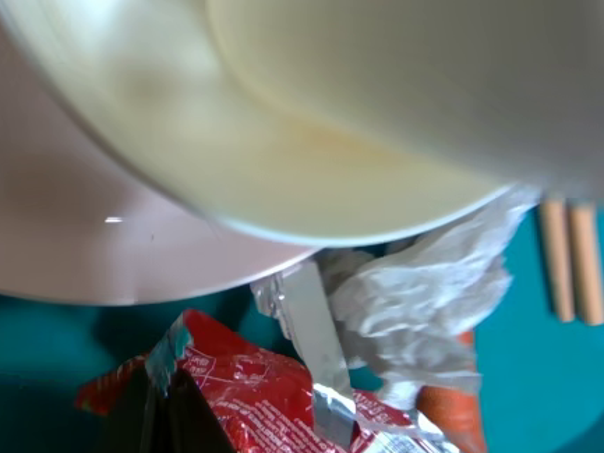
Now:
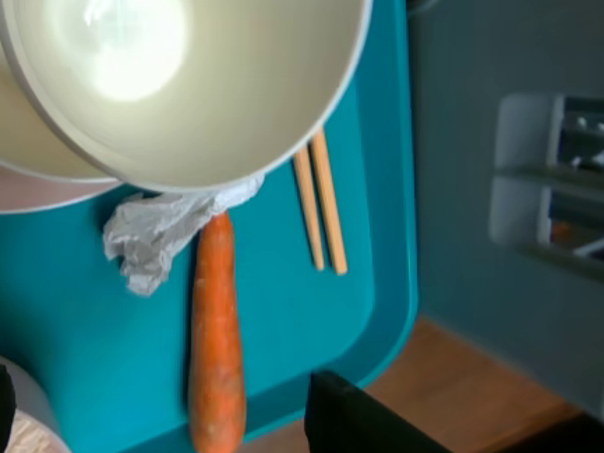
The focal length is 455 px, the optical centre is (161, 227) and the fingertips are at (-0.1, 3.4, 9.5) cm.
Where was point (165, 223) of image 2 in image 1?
[445, 295]
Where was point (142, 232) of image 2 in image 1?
[413, 309]
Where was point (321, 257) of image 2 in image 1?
[568, 305]
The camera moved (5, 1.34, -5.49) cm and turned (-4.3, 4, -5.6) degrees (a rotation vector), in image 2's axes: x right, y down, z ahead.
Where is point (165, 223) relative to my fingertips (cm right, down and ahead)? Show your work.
Match in image 1: (445, 295)
Lens distortion: small
With the camera's turn undone = (445, 295) rotated by (4.3, -4, 5.6) degrees = (394, 283)
Parallax in x = 394 - 165 = 229 px
Pixels from centre = 394 - 161 = 233 px
Depth = (focal length × move right - pixels from centre × move ahead) / parallax = (455 × 5 - 233 × (-5.49)) / 229 = (2275 - (-1279.17)) / 229 = 3554.17 / 229 = 15.5 cm
Right of the camera = (x - centre x) × depth / focal length = (165 - 161) × 15.5 / 455 = 0.1 cm
Down from the camera = (y - centre y) × depth / focal length = (223 - 227) × 15.5 / 455 = -0.1 cm
From the fingertips = (right, down, depth) - fingertips = (0.1, -0.1, 15.5) - (-0.1, 3.4, 9.5) = (0.2, -3.5, 6.0) cm
Is that point where the fingertips would close? no
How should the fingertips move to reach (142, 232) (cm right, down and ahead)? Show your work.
Match in image 1: (413, 309)
Lens distortion: small
With the camera's turn undone = (413, 309) rotated by (4.3, -4, 5.6) degrees = (363, 293)
Parallax in x = 363 - 142 = 221 px
Pixels from centre = 363 - 161 = 202 px
Depth = (focal length × move right - pixels from centre × move ahead) / parallax = (455 × 5 - 202 × (-5.49)) / 221 = (2275 - (-1108.98)) / 221 = 3383.98 / 221 = 15.3 cm
Right of the camera = (x - centre x) × depth / focal length = (142 - 161) × 15.3 / 455 = -0.6 cm
Down from the camera = (y - centre y) × depth / focal length = (232 - 227) × 15.3 / 455 = 0.2 cm
From the fingertips = (right, down, depth) - fingertips = (-0.6, 0.2, 15.3) - (-0.1, 3.4, 9.5) = (-0.5, -3.2, 5.8) cm
Is that point where the fingertips would close? no
